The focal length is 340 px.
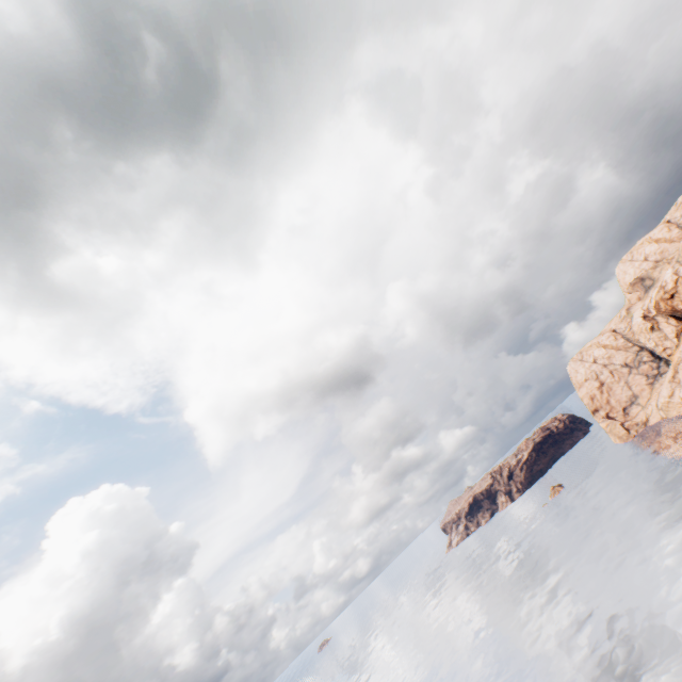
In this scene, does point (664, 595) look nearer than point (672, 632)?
No

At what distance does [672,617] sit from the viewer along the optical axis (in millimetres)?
41625

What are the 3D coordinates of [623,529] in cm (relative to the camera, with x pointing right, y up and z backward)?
(5533, -3678, -6669)

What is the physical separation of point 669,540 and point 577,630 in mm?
20194

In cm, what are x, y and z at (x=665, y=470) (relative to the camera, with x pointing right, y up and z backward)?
(6923, -2762, -7275)

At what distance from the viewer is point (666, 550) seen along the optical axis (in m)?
52.3

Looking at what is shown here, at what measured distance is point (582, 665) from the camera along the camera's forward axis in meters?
46.6

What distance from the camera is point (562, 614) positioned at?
59.7 m

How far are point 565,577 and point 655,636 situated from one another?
103 ft

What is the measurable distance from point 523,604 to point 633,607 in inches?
1247

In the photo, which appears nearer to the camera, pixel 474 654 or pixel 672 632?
pixel 672 632

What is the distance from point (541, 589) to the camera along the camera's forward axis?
72375 mm

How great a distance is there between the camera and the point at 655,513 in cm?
6259

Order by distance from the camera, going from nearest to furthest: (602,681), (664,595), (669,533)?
(602,681)
(664,595)
(669,533)

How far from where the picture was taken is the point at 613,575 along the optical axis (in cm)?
5728

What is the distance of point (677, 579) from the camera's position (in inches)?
1811

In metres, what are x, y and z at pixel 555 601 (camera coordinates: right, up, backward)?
(40.61, -49.28, -64.50)

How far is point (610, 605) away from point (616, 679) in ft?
45.6

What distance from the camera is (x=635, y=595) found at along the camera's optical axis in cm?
4962

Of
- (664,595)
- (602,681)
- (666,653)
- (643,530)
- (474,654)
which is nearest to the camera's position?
(666,653)

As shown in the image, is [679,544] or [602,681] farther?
[679,544]

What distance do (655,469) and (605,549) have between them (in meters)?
25.1

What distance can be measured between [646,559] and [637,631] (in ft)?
47.5
